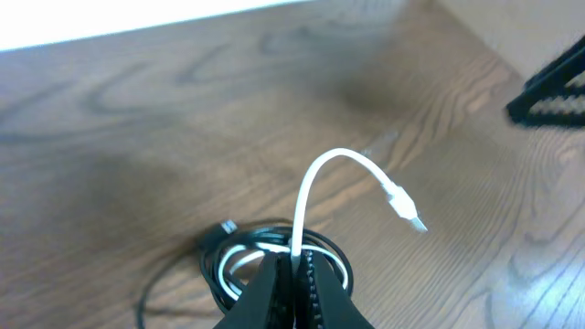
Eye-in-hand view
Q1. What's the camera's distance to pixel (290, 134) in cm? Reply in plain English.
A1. The camera is 37.9 cm from pixel (290, 134).

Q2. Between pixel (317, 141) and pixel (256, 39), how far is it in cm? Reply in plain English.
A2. The distance is about 19.2 cm.

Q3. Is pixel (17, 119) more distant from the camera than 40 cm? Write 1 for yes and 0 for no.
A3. 0

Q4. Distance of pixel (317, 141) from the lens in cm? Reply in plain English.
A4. Maybe 38.8 cm.

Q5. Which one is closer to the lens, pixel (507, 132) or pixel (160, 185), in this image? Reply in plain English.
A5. Pretty sure it's pixel (160, 185).

